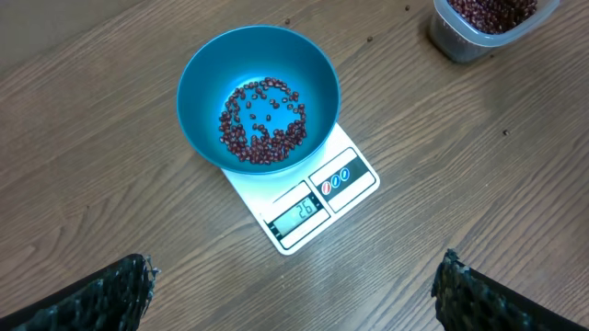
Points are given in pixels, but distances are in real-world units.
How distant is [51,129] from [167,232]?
22.1 centimetres

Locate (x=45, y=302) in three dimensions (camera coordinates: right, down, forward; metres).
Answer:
(-0.053, 0.029, 0.063)

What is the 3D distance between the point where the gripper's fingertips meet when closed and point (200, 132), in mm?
264

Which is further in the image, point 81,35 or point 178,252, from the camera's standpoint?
point 81,35

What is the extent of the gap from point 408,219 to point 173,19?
1.450 feet

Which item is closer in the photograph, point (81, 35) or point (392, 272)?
point (392, 272)

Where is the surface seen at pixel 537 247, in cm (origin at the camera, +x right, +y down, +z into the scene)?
(30.1, 10.1, 36.8)

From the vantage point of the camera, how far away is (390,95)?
16.49 inches

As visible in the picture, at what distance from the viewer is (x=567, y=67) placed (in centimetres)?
43.4

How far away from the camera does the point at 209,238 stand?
366mm

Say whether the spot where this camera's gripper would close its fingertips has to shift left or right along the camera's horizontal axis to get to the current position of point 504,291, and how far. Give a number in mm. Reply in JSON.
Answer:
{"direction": "right", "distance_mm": 50}

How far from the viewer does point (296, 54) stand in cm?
34.3

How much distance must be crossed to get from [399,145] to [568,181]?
0.225 m

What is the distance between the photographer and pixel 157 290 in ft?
1.148

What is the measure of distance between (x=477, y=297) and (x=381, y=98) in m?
0.372

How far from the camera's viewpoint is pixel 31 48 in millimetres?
435

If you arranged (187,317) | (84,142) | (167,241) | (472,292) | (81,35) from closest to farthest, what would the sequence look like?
(472,292), (187,317), (167,241), (84,142), (81,35)

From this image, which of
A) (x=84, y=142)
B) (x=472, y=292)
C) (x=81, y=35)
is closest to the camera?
(x=472, y=292)

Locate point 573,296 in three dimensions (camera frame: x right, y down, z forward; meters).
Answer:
(0.332, 0.156, 0.354)

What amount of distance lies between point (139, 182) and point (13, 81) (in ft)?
0.812

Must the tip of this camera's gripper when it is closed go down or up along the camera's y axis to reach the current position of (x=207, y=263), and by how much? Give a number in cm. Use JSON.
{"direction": "down", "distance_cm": 8.3}

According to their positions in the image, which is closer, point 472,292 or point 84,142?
point 472,292

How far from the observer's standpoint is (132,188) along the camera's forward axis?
1.252 ft

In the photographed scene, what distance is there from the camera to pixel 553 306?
35.1cm

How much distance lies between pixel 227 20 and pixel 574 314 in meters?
0.593

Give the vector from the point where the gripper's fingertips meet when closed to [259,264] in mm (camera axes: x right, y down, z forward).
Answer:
(-43, 84, 263)

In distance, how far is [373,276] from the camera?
357mm
